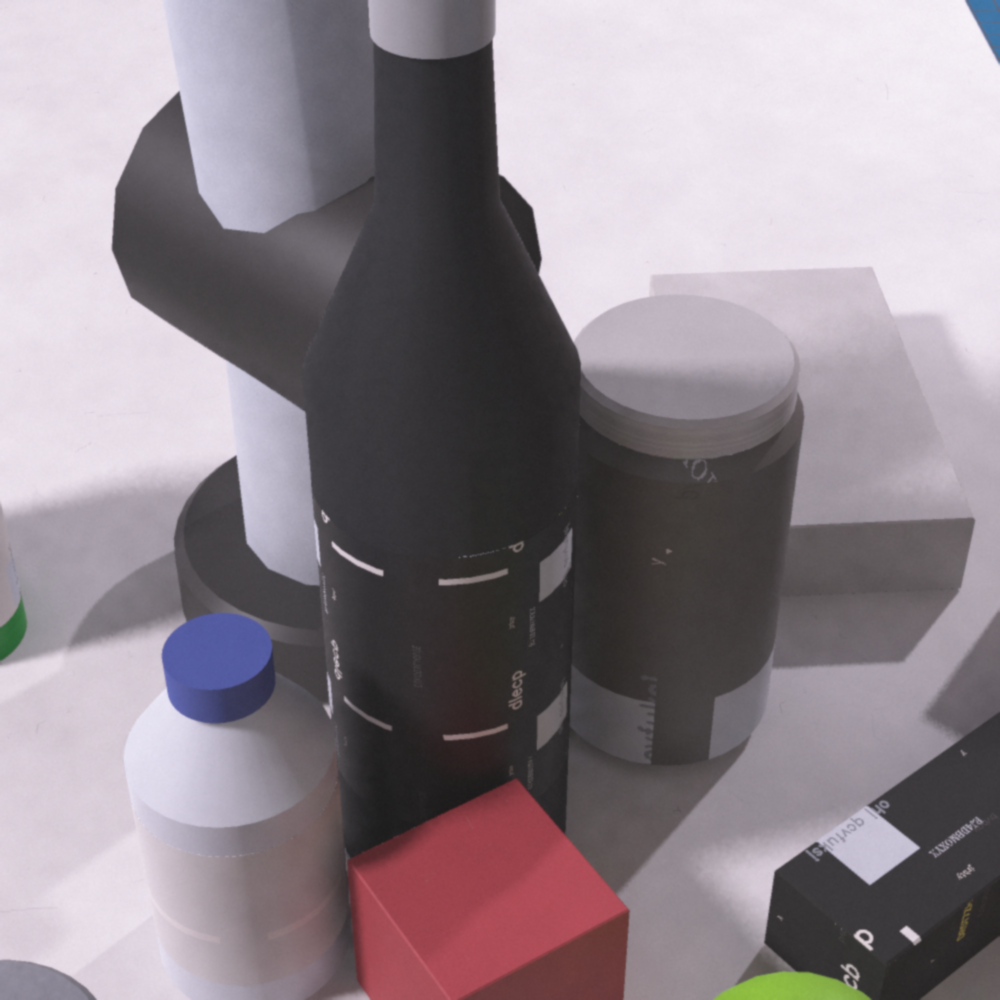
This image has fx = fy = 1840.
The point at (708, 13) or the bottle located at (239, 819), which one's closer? That would be the bottle located at (239, 819).
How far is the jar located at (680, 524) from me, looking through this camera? Around 561 mm.
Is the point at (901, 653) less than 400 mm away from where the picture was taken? no
